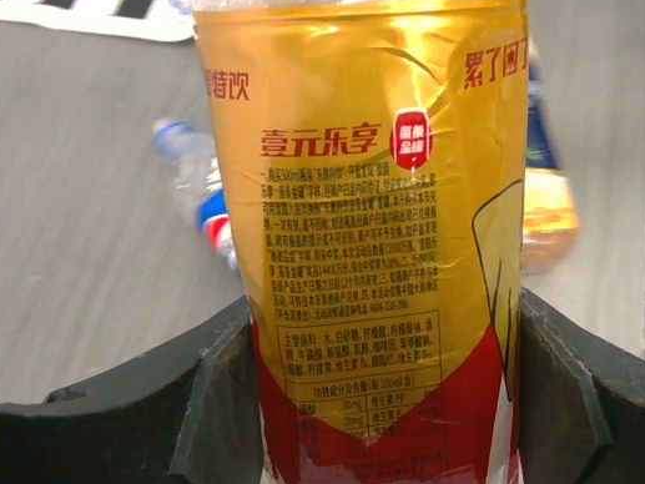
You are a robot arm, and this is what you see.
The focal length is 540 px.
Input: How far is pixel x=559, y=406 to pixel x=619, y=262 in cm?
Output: 31.5
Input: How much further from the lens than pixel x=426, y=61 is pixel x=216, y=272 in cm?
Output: 32.8
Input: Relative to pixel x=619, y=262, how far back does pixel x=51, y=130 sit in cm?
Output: 12.5
